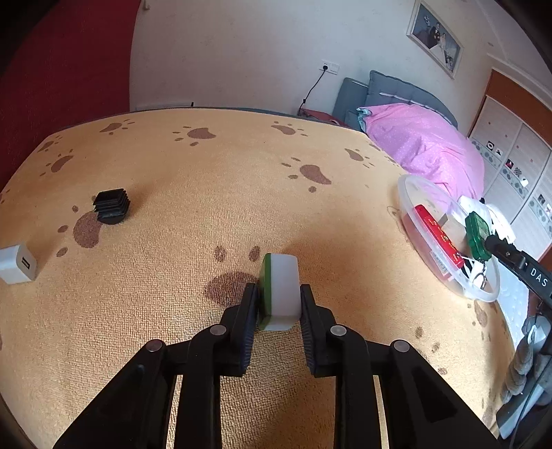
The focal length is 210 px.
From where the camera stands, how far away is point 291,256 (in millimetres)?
124

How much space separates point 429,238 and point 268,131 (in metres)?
0.274

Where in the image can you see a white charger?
(16,264)

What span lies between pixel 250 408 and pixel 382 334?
10.5 cm

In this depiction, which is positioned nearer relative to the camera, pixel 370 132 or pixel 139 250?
pixel 139 250

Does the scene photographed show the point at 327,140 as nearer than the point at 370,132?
Yes

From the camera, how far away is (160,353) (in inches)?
2.39

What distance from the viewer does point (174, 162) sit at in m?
0.204

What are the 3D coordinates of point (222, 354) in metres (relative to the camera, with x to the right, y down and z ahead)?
(-0.020, 0.045, 0.069)

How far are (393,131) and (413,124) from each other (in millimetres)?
186

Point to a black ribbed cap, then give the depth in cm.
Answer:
[112, 207], 12.6 cm

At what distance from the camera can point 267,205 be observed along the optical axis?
0.193 meters

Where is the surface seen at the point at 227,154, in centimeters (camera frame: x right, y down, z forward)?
(-5.8, -9.4, 23.5)

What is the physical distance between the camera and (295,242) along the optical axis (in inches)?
6.74

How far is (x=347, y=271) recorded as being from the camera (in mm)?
164

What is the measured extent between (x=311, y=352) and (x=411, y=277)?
16.0cm

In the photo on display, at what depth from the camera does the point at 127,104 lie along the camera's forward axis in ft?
2.988

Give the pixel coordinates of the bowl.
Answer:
(407,187)

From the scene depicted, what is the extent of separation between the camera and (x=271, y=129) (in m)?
0.322

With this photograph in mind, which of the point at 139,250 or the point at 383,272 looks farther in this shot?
the point at 383,272
